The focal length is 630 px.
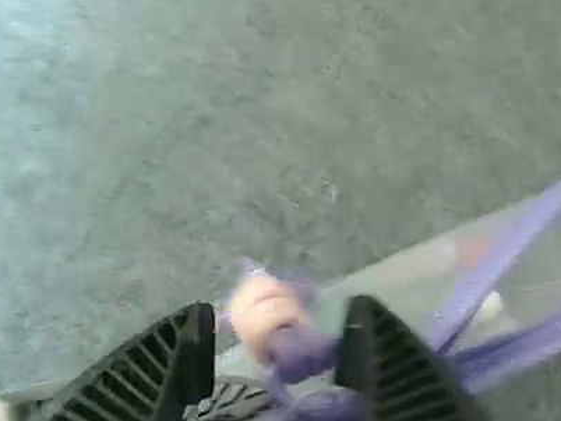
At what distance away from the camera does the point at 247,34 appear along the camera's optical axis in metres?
0.401

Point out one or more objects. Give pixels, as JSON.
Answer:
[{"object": "pouch", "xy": [477, 283]}]

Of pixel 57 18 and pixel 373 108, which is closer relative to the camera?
pixel 373 108

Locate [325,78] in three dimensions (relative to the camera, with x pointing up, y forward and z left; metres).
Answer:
(0.080, 0.382, -0.027)

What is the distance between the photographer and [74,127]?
39.7 cm

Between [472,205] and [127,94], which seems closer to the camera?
[472,205]

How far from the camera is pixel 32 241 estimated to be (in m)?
0.375

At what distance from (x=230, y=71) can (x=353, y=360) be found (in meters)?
0.303

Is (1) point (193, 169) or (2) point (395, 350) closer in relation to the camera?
(2) point (395, 350)

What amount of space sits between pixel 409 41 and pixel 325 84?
0.056 metres

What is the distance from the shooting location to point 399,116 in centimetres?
36.7

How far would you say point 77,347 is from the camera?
34.9 centimetres

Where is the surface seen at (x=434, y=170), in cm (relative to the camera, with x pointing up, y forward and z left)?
(2.2, 35.3, -8.6)

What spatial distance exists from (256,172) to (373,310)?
24.8 centimetres

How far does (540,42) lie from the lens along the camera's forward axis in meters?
0.369

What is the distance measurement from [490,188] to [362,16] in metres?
0.135

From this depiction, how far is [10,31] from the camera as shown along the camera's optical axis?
430mm

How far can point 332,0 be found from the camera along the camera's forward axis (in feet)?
1.312
